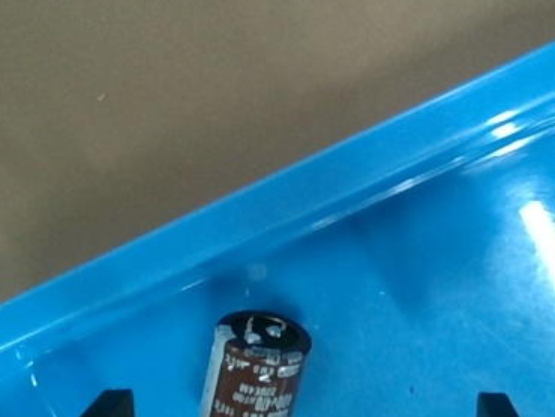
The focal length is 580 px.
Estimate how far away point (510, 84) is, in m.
0.144
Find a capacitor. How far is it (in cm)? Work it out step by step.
Pixel: (258, 354)
Endpoints: (204, 385), (293, 409)
Size in pixels = √((293 − 204)² + (409 − 385)²) = 92 px
Real size ≈ 2.8 cm
Distance from the camera = focal length × real size ÷ size in pixels = 580 × 2.8 ÷ 92 = 17.7 cm
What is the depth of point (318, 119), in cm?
18.2
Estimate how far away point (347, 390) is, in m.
0.199
